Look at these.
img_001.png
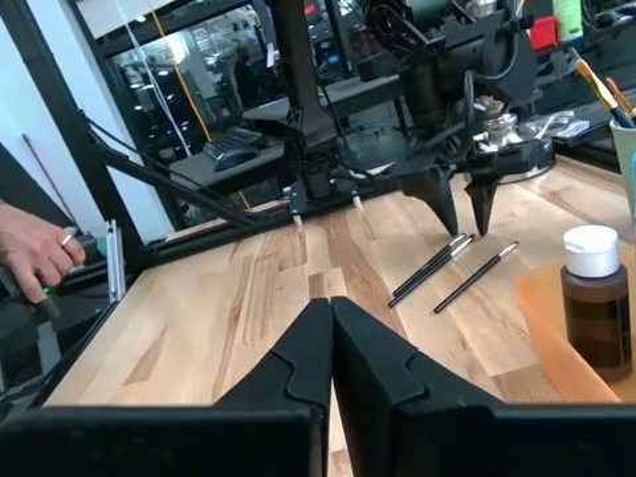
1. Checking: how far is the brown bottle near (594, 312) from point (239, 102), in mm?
3606
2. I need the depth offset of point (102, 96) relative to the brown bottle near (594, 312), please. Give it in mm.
2827
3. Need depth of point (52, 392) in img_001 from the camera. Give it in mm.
478
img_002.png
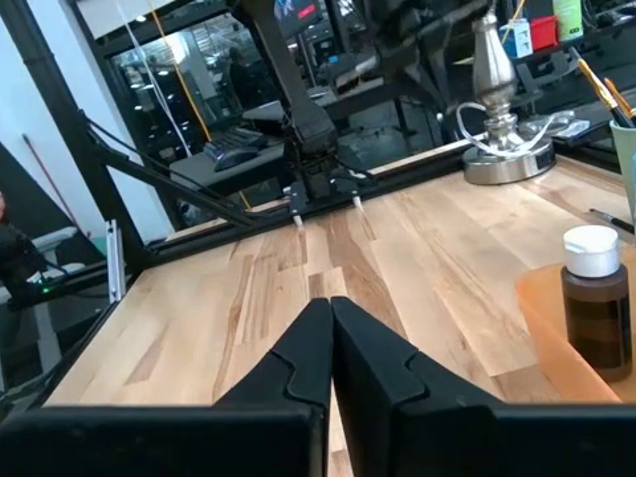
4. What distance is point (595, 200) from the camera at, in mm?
508
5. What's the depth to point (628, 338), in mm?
269
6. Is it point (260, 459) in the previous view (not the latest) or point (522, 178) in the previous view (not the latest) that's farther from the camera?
point (522, 178) in the previous view (not the latest)
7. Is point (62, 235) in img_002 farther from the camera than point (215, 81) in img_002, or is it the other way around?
point (215, 81) in img_002
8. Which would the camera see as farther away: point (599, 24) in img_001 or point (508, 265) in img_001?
point (599, 24) in img_001
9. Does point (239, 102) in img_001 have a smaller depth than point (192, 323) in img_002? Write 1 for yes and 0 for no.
0
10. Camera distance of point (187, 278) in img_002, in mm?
678
